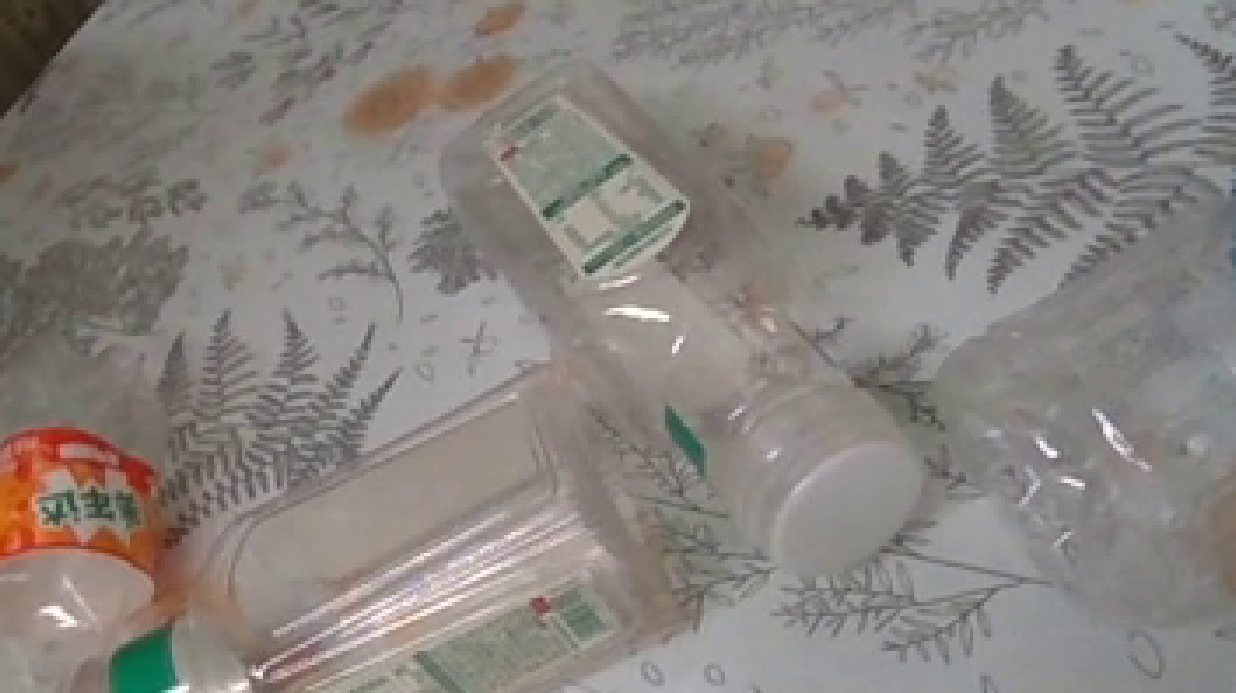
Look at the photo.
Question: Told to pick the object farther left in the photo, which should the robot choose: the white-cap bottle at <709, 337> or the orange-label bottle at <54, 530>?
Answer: the orange-label bottle

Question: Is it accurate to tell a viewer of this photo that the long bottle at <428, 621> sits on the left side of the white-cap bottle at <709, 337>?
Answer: yes

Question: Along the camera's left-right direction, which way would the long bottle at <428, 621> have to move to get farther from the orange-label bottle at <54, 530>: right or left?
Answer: right

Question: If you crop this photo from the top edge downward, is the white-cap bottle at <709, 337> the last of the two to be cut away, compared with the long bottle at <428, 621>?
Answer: no

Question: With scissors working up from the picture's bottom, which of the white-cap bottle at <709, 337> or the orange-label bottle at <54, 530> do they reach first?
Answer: the orange-label bottle

